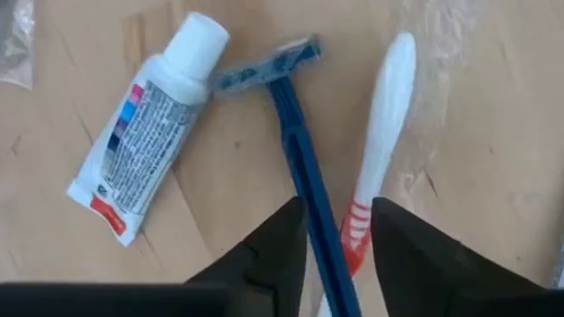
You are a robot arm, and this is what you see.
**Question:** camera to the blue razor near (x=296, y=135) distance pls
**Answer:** 5.3 inches

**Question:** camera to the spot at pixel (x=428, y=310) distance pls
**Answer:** 2.6 inches

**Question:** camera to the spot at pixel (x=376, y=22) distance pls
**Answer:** 5.0 inches

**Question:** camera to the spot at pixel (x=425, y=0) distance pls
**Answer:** 4.8 inches

